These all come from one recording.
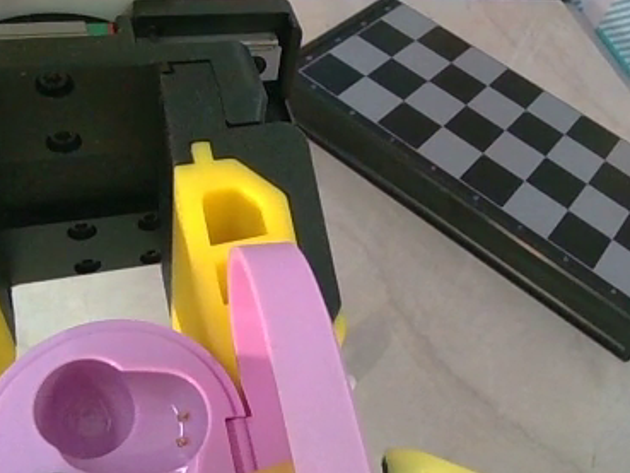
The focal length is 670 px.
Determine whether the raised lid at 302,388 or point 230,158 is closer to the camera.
the raised lid at 302,388
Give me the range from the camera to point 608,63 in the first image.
approximately 71.9 cm
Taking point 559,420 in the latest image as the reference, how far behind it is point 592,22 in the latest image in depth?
approximately 36.0 cm
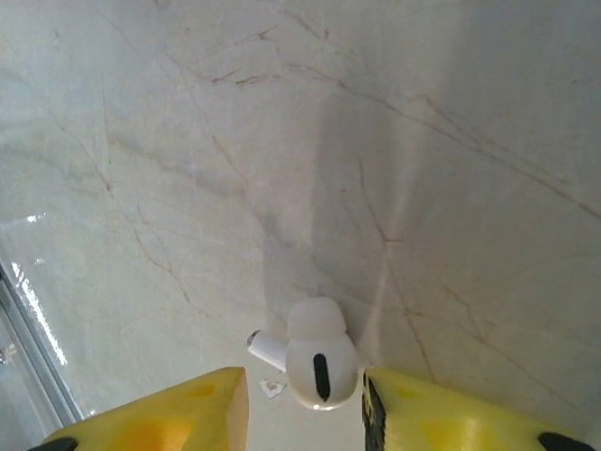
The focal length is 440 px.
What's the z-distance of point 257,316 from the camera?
approximately 11.7 cm
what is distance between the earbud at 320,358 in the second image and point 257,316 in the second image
approximately 2.8 cm
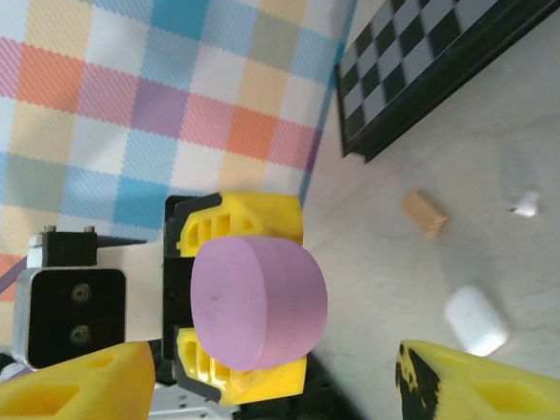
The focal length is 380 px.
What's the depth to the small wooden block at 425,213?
approximately 42.5 cm
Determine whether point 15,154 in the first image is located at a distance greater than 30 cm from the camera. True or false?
false
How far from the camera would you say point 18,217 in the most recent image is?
approximately 62.3 cm
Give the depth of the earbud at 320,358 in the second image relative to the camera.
approximately 9.4 cm
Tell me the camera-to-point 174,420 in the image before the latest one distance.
approximately 7.0 cm
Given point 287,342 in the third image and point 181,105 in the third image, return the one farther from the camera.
point 181,105 in the third image
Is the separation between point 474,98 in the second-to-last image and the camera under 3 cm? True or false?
false
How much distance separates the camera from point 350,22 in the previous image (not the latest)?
approximately 7.9 cm
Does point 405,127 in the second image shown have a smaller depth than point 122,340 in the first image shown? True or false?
true
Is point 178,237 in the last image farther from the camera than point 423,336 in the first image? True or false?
false
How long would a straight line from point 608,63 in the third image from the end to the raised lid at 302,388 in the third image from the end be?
approximately 75.2 cm
